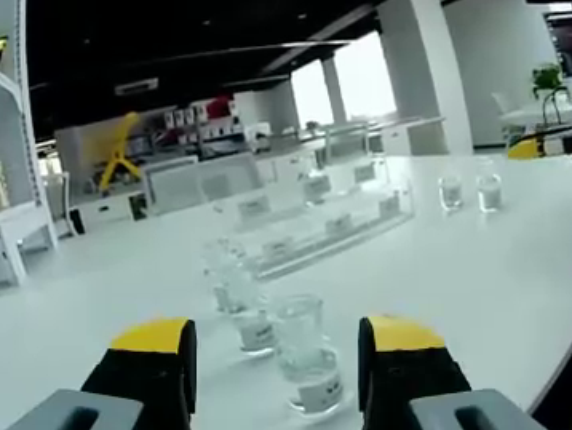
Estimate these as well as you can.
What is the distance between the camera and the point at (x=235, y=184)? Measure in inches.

53.9

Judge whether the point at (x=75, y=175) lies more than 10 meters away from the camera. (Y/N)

N

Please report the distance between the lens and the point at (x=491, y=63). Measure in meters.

4.230

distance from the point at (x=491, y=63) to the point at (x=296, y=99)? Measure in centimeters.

337.3

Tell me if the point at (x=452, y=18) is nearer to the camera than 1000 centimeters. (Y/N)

Y

